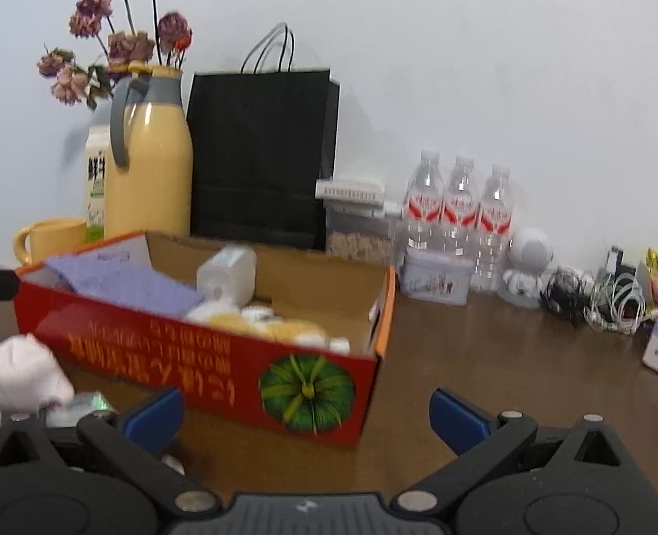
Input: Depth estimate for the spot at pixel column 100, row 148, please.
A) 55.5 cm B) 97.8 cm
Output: A
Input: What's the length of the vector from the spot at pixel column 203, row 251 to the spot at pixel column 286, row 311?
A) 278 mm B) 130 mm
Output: B
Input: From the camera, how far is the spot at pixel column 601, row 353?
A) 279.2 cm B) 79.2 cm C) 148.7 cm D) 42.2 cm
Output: D
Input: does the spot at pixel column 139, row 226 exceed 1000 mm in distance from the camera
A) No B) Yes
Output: A
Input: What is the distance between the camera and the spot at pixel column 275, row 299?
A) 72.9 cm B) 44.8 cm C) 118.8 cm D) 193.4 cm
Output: B
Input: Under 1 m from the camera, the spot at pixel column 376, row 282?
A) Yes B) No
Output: A
